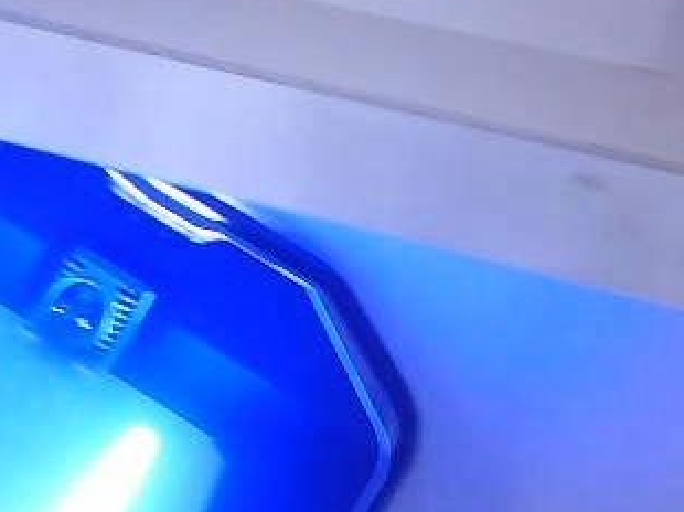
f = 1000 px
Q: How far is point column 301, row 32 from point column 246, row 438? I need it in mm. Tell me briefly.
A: Roughly 598 millimetres in a straight line.
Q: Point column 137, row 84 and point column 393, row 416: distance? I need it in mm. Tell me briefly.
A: Looks like 710 millimetres.
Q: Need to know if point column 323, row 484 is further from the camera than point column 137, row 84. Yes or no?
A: yes
